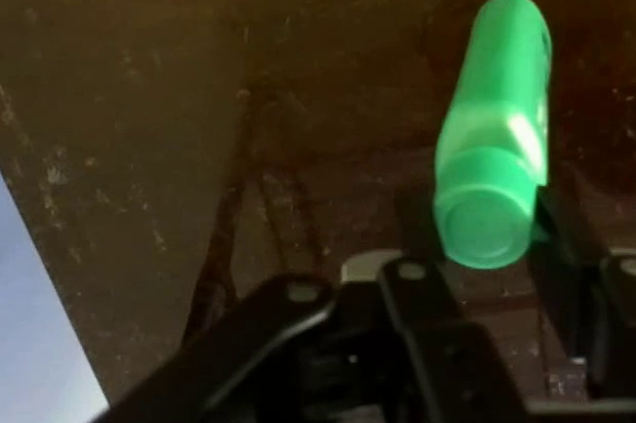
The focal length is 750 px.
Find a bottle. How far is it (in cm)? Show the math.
Position in the image: (502, 89)
Endpoints: (440, 130), (548, 134)
Size in pixels = sqrt((548 - 440)**2 + (134 - 130)**2) = 108 px
Physical size ~ 2.5 cm
Depth = focal length * physical size / size in pixels = 750 * 2.5 / 108 = 17.4 cm
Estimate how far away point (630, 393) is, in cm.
11.0
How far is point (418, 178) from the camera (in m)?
0.376
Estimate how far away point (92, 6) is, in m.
0.339
